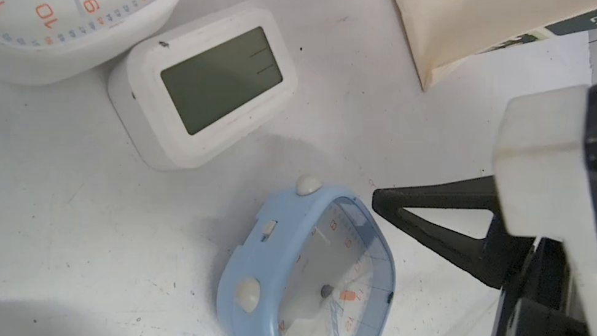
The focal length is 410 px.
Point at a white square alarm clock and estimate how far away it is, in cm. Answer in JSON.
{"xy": [202, 82], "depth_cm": 18.8}
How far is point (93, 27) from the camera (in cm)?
15.2
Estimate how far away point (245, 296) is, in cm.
18.1
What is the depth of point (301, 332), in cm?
20.8
